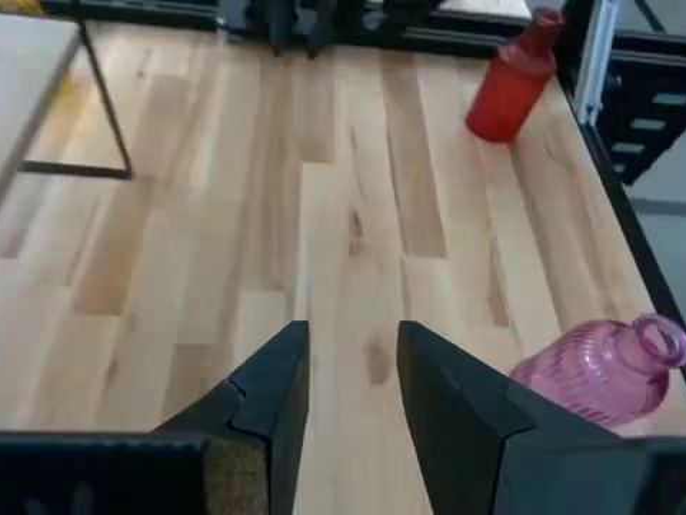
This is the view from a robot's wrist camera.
Which sideways direction is toward the red vase at pixel (522, 66) for the gripper, left or right? Format: JSON
Answer: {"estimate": "right"}
is the gripper right of the ribbed pink vase at pixel (598, 372)? Format: JSON
Answer: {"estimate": false}
The red vase at pixel (522, 66) stays where it is. Does the ribbed pink vase at pixel (598, 372) need to move up or down in the image to get there? Format: JSON
Answer: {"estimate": "up"}
would the red vase at pixel (522, 66) travel farther from the camera or closer to it on its way to the ribbed pink vase at pixel (598, 372)? Format: JSON
Answer: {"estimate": "closer"}
